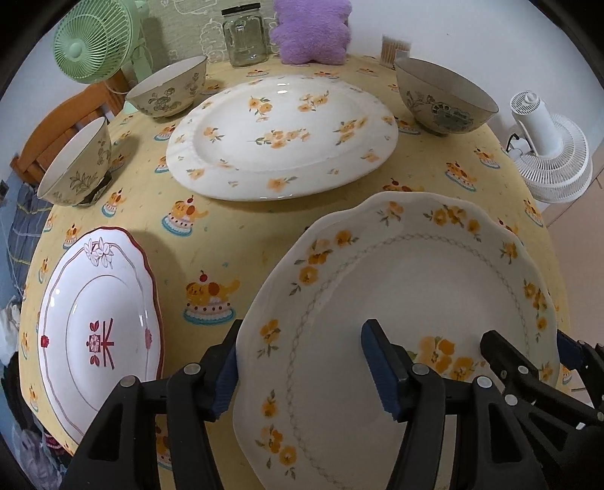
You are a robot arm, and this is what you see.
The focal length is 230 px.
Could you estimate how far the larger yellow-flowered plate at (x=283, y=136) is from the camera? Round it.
20 centimeters.

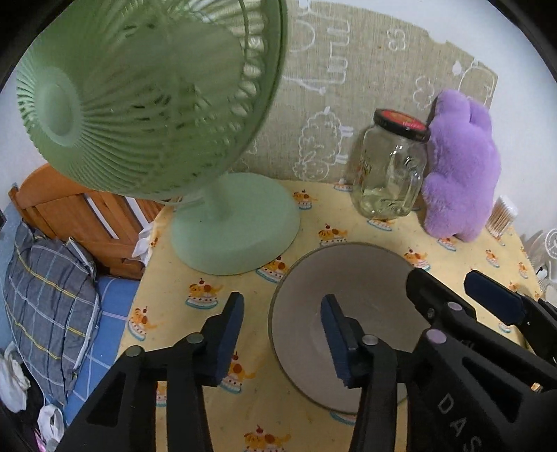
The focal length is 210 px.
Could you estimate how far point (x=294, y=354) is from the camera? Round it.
12 centimeters.

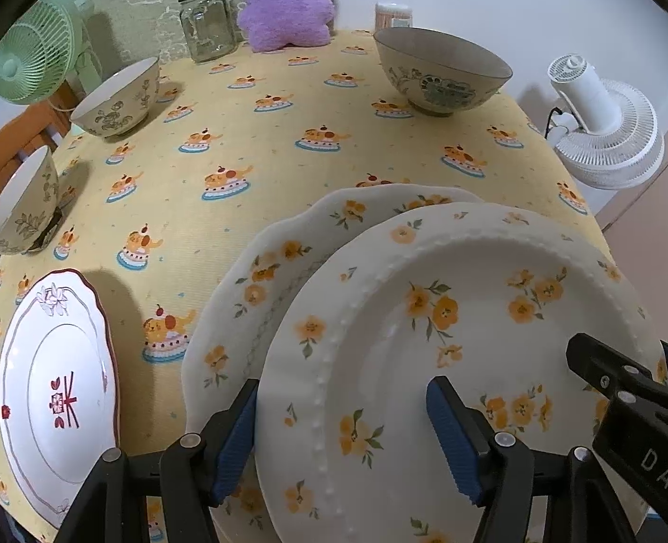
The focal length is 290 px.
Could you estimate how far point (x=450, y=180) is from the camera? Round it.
20 centimeters.

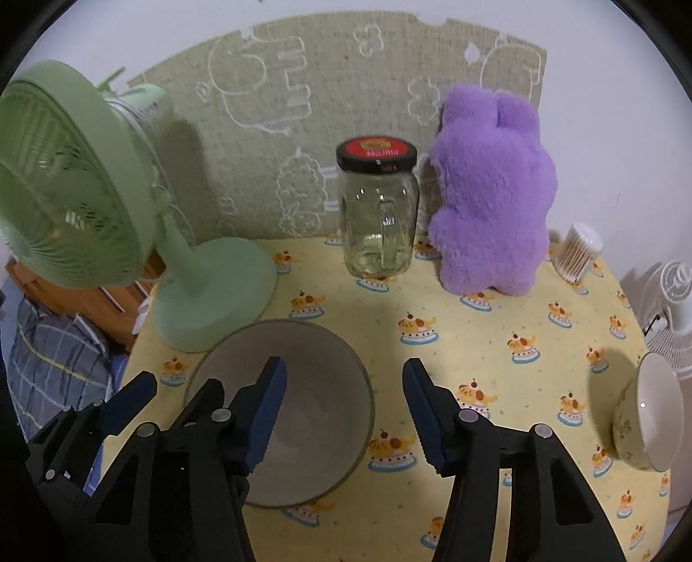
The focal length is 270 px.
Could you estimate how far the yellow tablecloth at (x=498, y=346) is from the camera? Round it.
23 centimeters.

